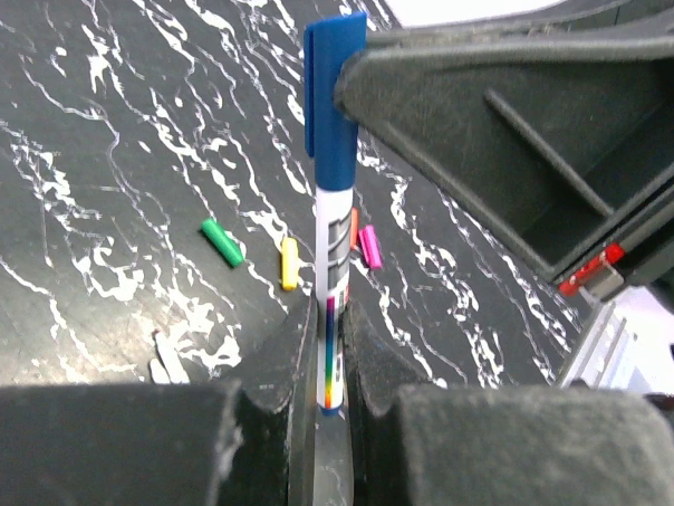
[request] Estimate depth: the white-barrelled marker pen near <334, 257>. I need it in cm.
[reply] about 12.7 centimetres
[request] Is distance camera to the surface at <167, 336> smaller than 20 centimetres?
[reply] nope
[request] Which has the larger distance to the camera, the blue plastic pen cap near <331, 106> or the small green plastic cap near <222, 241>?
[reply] the small green plastic cap
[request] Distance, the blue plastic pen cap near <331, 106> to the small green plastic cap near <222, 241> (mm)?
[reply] about 247 millimetres
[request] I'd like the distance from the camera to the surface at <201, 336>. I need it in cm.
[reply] about 30.8 centimetres
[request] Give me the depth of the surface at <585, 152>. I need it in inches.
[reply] about 4.6 inches
